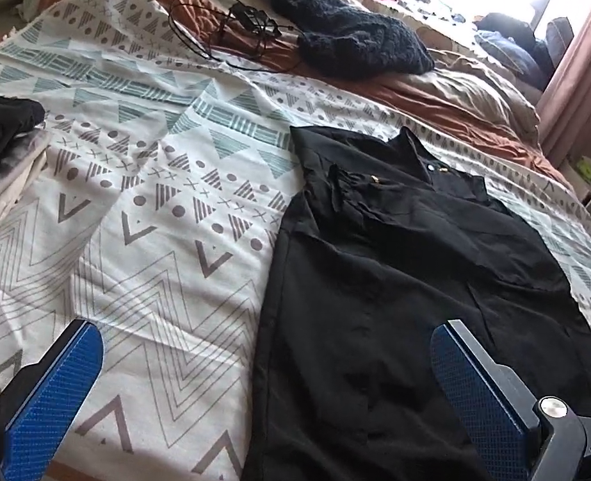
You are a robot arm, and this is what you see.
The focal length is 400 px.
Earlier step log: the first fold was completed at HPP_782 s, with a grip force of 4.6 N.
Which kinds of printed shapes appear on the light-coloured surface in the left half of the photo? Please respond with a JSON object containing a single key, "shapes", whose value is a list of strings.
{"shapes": ["triangles", "dots", "chevrons", "crosses"]}

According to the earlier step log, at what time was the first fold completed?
At HPP_782 s

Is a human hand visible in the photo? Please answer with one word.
No

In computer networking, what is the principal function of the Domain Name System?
Translating domain names into IP addresses

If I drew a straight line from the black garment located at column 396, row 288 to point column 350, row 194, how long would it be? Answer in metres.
0.163 meters

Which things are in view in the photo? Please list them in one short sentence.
The photo shows a black garment, a patterned bedspread, a rust-coloured fabric, a fuzzy dark item, a black cable, folded cloth at the left edge, and two blue gripper fingers.

